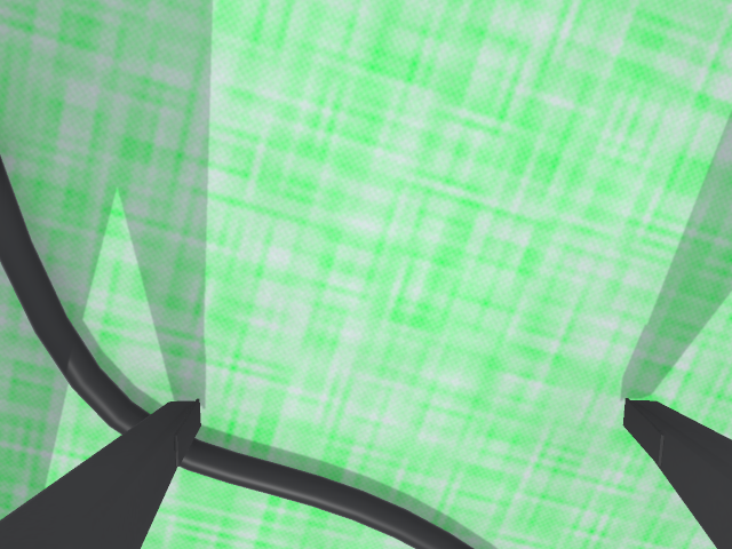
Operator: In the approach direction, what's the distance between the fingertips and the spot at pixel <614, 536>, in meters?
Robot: Approximately 0.008 m.
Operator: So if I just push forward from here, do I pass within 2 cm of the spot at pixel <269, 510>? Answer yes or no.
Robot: No.
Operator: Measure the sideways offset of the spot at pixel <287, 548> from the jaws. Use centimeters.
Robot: It comes to 2.7 cm left.
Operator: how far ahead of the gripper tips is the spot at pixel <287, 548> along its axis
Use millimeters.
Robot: Around 7 mm forward.
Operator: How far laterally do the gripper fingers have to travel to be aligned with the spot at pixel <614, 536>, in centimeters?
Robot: Best guess: 4.7 cm right.
